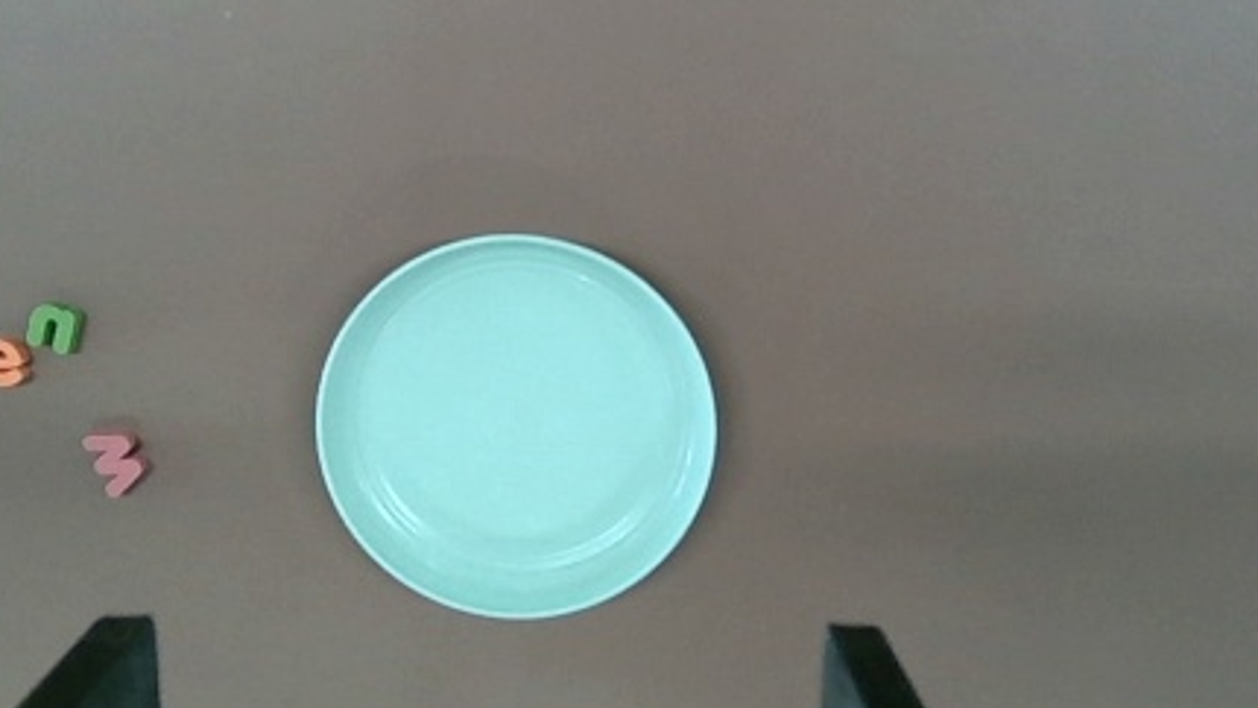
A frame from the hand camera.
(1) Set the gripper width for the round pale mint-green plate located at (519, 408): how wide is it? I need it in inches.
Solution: about 7.8 inches
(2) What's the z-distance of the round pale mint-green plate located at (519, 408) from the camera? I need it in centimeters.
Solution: about 57.9 centimeters
